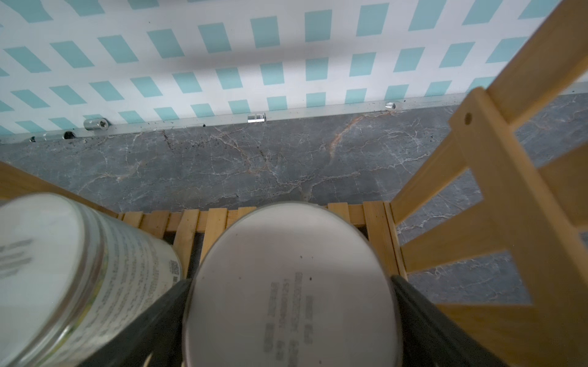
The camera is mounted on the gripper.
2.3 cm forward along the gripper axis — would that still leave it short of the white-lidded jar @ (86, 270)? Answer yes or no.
no
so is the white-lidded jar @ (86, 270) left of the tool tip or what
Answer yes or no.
yes
